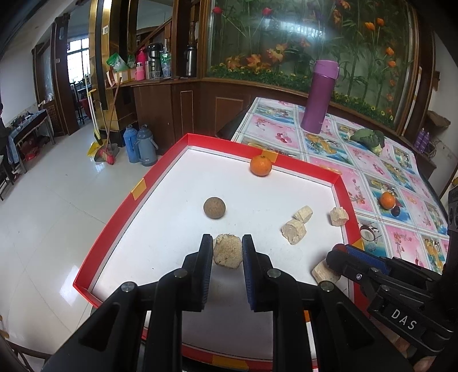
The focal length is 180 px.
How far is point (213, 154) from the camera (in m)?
0.283
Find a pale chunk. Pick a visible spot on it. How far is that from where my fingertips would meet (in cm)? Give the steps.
Where the fingertips would meet: pixel (226, 239), depth ≈ 13.1 cm
Pale chunk: pixel (228, 251), depth ≈ 14.7 cm
Ahead = object depth - fingertip depth = 14.7 - 13.1 = 1.6 cm
Right of the fingertips ≈ 0.1 cm
Down from the fingertips ≈ 1.5 cm
Distance = √(ahead² + right² + down²) = √(1.6² + 0.1² + 1.5²) = 2.2 cm
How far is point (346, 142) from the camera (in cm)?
44.7
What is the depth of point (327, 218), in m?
0.213
